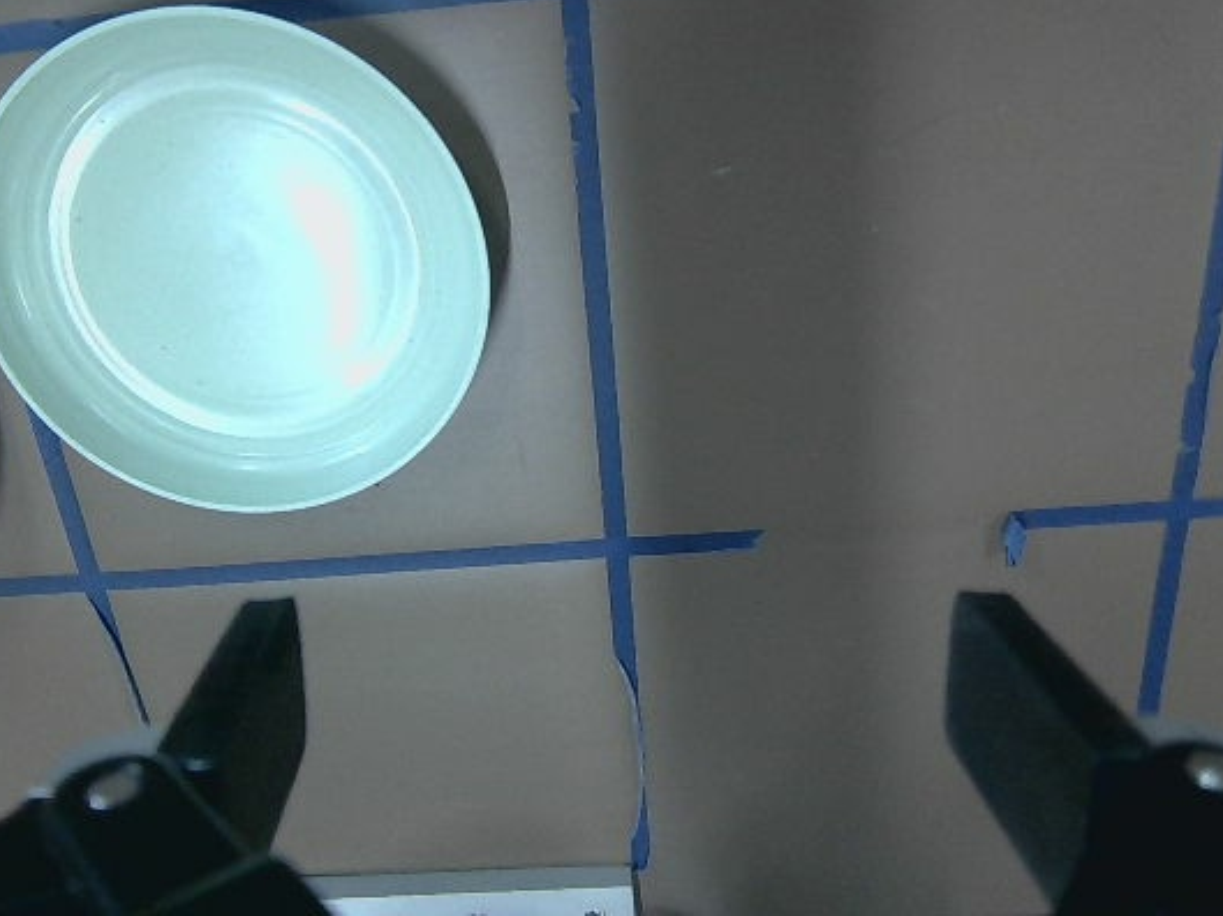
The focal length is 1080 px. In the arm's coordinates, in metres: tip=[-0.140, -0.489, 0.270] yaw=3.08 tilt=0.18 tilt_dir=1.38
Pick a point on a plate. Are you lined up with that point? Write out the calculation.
Plate: at (227, 246)
Going straight down, the gripper lands at: (605, 193)
Offset right in the image ≈ -0.145 m
Offset up in the image ≈ -0.017 m
Image right, in the arm's axes = (cos(yaw), sin(yaw)) = (cos(3.08), sin(3.08)) = (-0.998, 0.062)
Image up, in the arm's axes = (-sin(yaw), cos(yaw)) = (-0.062, -0.998)
Move = offset right * image right + offset up * image up = -0.145 * (-0.998, 0.062) + (-0.017) * (-0.062, -0.998) = (0.146, 0.008) m
Target = tip + move = (-0.140, -0.489) + (0.146, 0.008) = (0.006, -0.481) m
Distance to move = sqrt(0.146^2 + 0.008^2) = 0.146 m
Lined up (within 0.02 m)? 0.146 >= 0.02, so no
